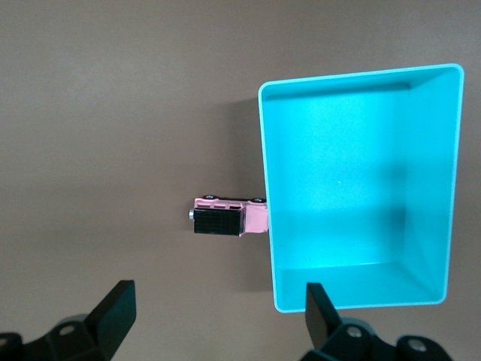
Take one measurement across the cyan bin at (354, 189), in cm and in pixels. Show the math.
True span ~ 23.4 cm
Edges: (267, 197), (455, 182)
Span in the image = sqrt((455 - 267)**2 + (197 - 182)**2) = 189 px
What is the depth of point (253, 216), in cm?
42.9
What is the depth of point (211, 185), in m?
0.430
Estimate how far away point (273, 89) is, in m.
0.350
